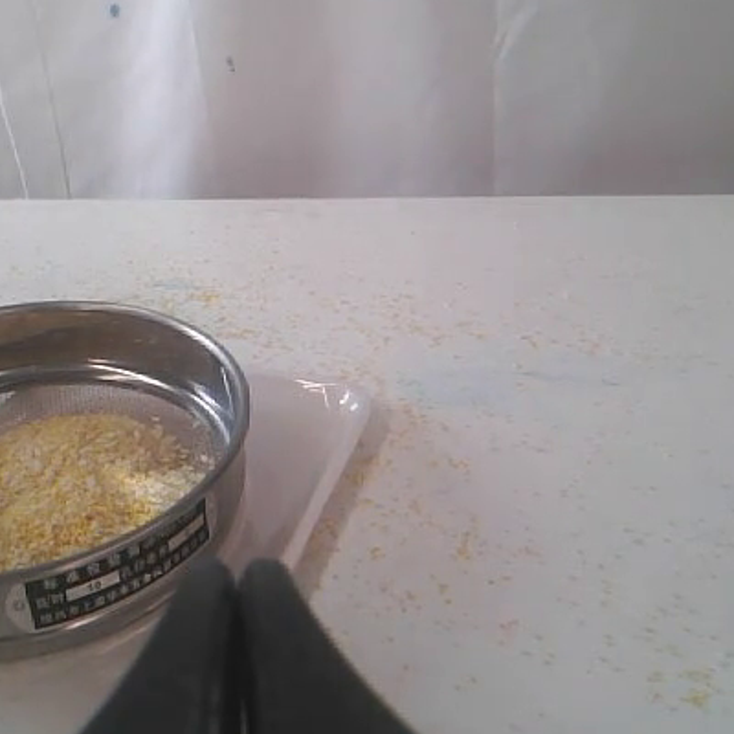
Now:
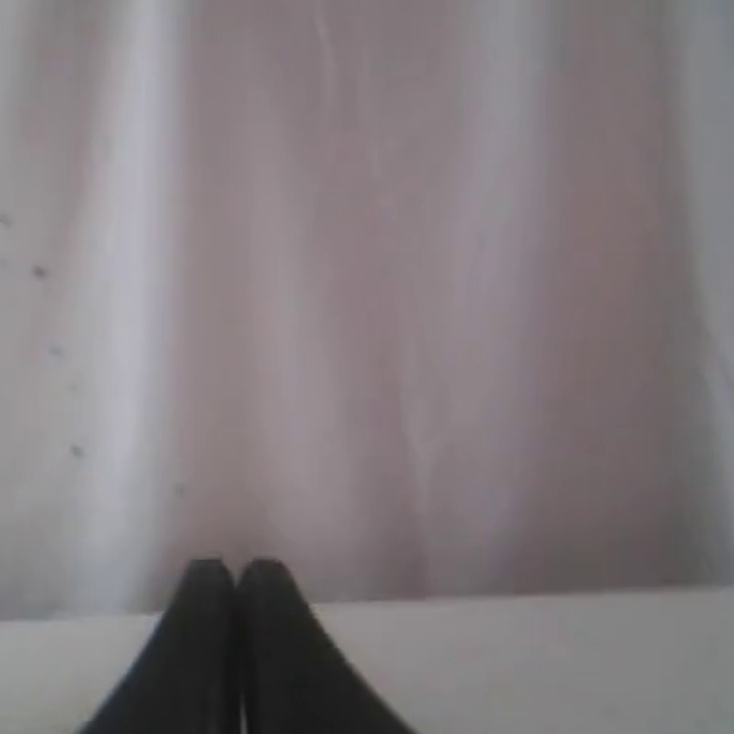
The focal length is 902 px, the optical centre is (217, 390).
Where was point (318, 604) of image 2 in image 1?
[369, 201]
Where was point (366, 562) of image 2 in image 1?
[429, 153]
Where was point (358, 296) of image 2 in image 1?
out of view
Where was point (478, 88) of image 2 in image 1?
out of view
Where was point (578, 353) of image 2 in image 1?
out of view
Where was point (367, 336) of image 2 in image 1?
out of view
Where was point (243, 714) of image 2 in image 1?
on the gripper
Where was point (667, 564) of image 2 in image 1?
out of view
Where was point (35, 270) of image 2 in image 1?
out of view
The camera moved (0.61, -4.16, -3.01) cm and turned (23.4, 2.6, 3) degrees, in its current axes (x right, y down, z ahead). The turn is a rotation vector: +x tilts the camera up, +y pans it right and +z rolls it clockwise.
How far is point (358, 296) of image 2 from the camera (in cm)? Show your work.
Match in image 1: out of view, so can't triangulate
Depth by eye ≈ 76.8 cm
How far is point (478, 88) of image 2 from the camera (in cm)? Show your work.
Match in image 1: out of view, so can't triangulate
Depth by eye ≈ 71.9 cm
